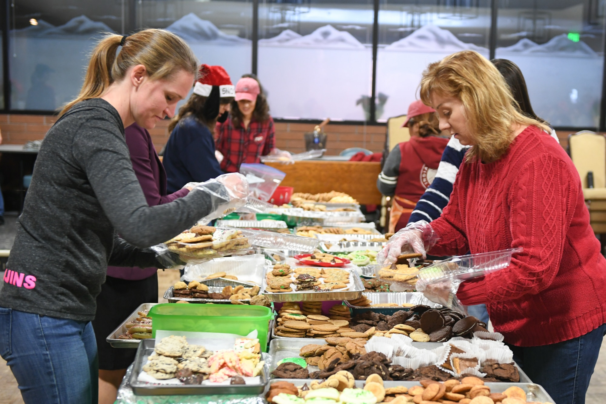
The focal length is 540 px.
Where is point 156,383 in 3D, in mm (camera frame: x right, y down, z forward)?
(-322, 399, 1190)

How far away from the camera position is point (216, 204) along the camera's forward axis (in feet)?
4.26

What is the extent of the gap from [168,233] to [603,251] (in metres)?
5.99

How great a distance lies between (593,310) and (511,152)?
1.57ft

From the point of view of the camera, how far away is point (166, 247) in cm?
159

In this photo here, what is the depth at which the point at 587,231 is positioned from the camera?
1.48m

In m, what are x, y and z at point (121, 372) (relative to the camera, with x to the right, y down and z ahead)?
(-0.67, 0.63, 2.00)

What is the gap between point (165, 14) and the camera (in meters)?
7.86

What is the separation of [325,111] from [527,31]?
3208 mm

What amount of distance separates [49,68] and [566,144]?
7525 millimetres

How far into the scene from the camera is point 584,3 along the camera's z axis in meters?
8.00

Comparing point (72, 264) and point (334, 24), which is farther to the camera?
point (334, 24)

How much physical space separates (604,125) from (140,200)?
8.45 metres

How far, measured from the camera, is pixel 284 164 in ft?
16.1

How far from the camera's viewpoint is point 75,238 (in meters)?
1.24

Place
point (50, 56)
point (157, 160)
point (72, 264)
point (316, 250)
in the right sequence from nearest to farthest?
1. point (72, 264)
2. point (157, 160)
3. point (316, 250)
4. point (50, 56)

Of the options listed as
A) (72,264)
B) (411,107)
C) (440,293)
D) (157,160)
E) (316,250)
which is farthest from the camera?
(411,107)

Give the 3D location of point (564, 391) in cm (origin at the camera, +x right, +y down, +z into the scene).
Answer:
(73, 53, 150)

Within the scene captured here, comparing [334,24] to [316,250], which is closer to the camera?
[316,250]

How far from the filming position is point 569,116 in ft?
26.5

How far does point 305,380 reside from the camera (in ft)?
4.27

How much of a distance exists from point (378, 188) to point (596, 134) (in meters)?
4.09

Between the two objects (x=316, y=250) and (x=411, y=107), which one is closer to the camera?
(x=316, y=250)
